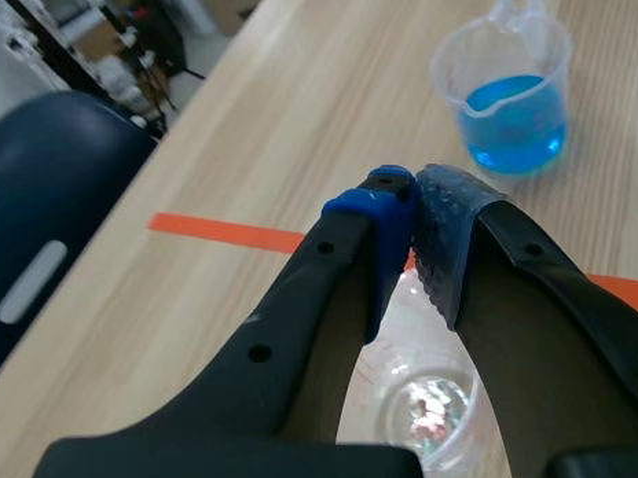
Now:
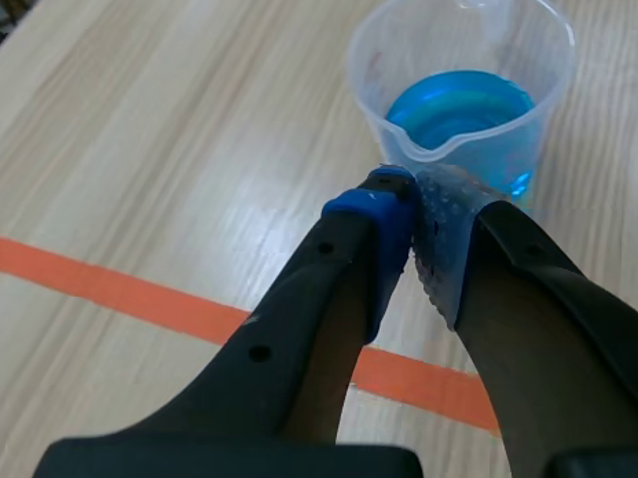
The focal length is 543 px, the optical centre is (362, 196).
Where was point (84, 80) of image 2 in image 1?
[248, 118]
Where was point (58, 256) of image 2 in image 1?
[245, 225]
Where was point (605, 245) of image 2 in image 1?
[619, 179]
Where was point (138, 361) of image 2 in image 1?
hidden
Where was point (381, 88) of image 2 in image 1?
[454, 90]
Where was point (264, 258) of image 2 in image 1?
hidden
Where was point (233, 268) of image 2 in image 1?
hidden
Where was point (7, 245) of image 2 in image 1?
[210, 223]
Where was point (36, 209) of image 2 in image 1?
[227, 200]
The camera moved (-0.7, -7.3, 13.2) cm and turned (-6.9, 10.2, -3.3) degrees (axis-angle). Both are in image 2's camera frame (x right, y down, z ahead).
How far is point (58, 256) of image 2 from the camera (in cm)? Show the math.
Match in image 1: (245, 225)
Lens distortion: small
Without the rotation = (245, 225) rotated by (6.9, -10.2, 3.3) degrees = (139, 149)
Parallax in y = 149 − 256 = -107 px
Pixels from centre = 149 − 196 = -47 px
Depth = (focal length × move down − pixels from centre × move ahead) / parallax = (543 × (-7.3) − (-47) × 13.2) / (-107) = (-3963.9 − (-620.4)) / (-107) = -3343.5 / (-107) = 31.2 cm
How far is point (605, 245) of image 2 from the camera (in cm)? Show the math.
Match in image 1: (619, 179)
Lens distortion: small
Without the rotation = (619, 179) rotated by (6.9, -10.2, 3.3) degrees = (513, 127)
Parallax in y = 127 − 245 = -118 px
Pixels from centre = 127 − 196 = -69 px
Depth = (focal length × move down − pixels from centre × move ahead) / parallax = (543 × (-7.3) − (-69) × 13.2) / (-118) = (-3963.9 − (-910.8)) / (-118) = -3053.1 / (-118) = 25.9 cm
